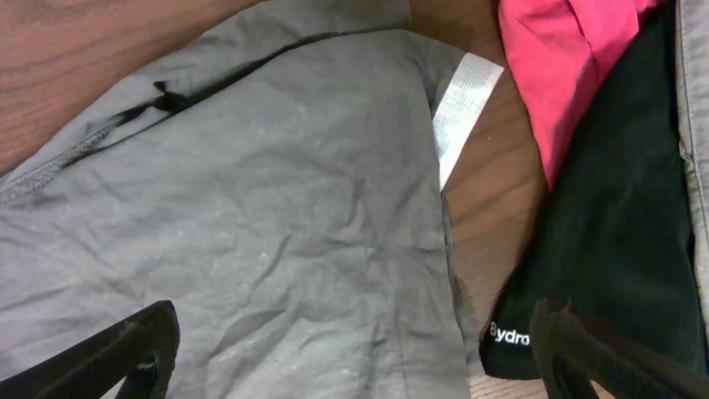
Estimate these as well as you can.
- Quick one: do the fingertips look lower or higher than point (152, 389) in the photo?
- Higher.
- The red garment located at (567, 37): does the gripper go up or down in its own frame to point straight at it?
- Up.
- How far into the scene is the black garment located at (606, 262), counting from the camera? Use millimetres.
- 239mm.
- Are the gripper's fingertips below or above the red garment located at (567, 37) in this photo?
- Below.
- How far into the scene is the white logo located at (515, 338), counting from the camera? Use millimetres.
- 254mm.
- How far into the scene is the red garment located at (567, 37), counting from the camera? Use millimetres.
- 227mm.
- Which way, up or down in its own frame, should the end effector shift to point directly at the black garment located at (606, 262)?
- Down.
